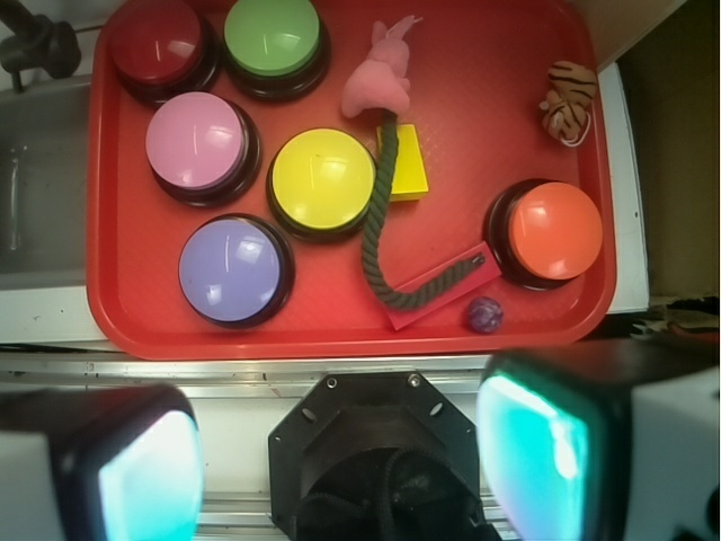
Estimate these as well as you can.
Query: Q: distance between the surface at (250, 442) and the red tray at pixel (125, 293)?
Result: 15.7 cm
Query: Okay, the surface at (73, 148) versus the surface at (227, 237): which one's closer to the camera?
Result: The surface at (227, 237)
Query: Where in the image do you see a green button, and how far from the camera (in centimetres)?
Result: (272, 34), 26.8 cm
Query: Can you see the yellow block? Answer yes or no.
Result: Yes
